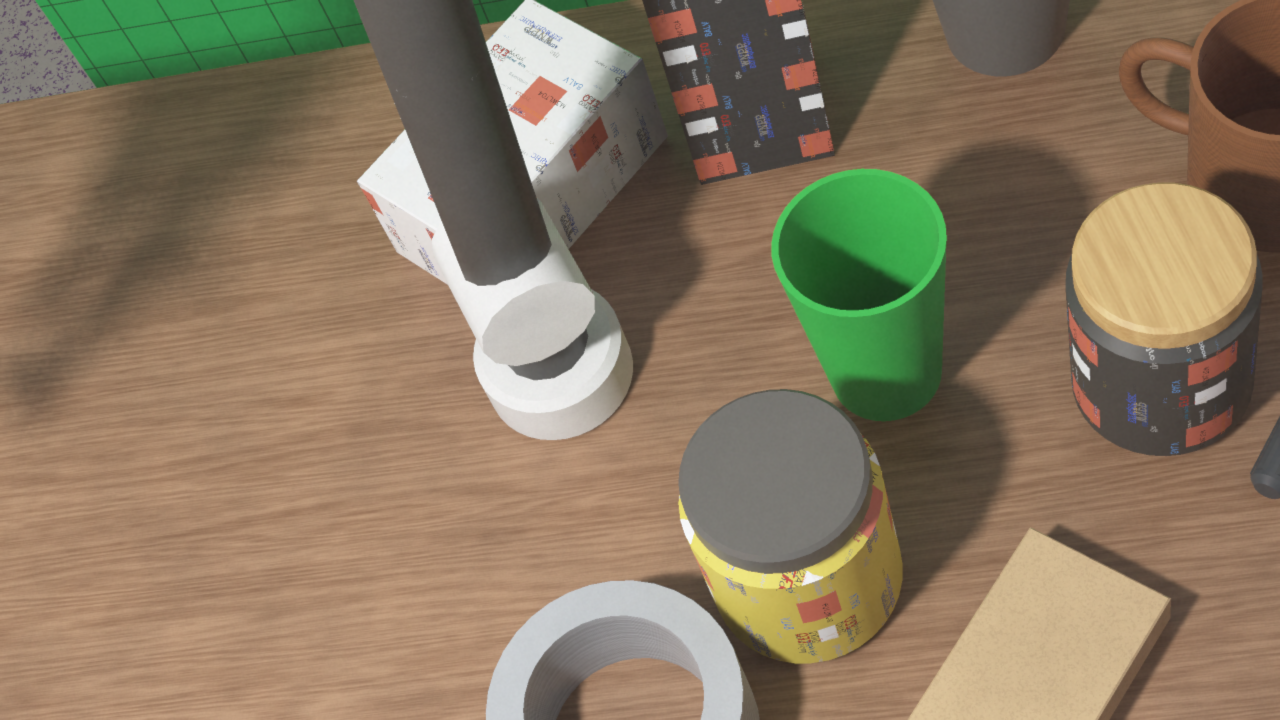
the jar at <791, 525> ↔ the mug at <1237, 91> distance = 0.326 meters.
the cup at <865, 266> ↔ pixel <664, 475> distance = 0.133 meters.
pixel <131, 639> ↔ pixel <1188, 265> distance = 0.505 meters.
